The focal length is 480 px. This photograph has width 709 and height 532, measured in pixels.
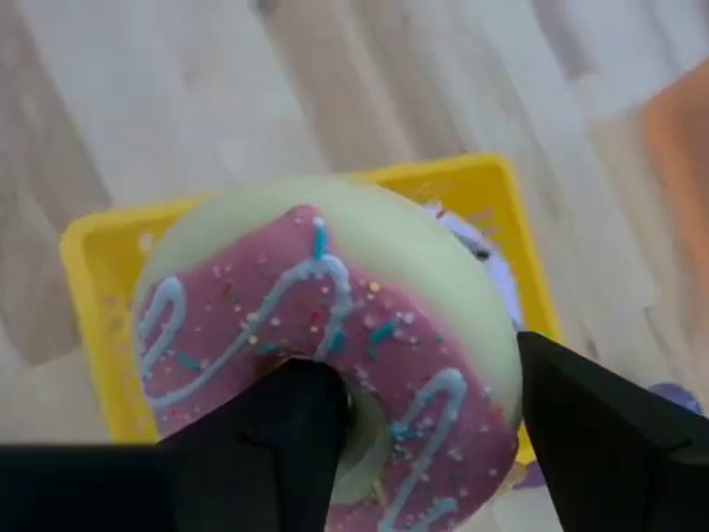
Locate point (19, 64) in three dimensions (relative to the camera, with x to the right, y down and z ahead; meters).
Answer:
(-0.120, -0.073, 0.181)

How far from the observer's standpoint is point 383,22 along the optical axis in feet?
0.803

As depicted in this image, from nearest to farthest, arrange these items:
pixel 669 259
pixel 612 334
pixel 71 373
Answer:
pixel 71 373
pixel 612 334
pixel 669 259

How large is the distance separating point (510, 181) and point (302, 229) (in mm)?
120

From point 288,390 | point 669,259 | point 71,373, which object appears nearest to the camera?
point 288,390

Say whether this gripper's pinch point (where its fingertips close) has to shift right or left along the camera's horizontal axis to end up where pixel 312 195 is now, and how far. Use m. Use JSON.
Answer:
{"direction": "left", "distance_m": 0.026}

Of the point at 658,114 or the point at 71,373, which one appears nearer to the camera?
the point at 71,373

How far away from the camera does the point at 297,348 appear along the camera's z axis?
0.082 meters

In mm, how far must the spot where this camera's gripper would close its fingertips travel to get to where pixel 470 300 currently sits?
30

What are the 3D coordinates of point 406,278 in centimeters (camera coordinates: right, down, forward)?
(0.9, 0.2, 7.8)

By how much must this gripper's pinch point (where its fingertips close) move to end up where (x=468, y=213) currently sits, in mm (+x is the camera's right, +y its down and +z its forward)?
(26, -39, 73)

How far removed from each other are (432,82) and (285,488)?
0.757 ft

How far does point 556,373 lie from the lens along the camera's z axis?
0.083 m

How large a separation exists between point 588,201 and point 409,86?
5.11 inches

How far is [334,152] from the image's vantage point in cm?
22.2

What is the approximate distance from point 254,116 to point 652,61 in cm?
29.4

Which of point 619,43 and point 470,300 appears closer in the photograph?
point 470,300

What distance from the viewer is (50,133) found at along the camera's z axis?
18.1 cm

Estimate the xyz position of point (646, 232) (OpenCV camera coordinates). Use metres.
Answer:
(0.188, -0.021, 0.295)

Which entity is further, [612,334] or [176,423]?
[612,334]

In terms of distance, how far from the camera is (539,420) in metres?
0.089

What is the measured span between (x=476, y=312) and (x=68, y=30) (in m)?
0.194

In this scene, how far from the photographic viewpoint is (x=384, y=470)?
0.283ft

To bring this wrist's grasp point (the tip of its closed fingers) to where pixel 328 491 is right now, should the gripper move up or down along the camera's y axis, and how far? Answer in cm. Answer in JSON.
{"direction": "down", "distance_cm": 2.2}

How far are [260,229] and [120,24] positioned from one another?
165 mm

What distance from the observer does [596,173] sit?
28.7 centimetres

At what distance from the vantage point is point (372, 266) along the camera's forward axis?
0.255ft
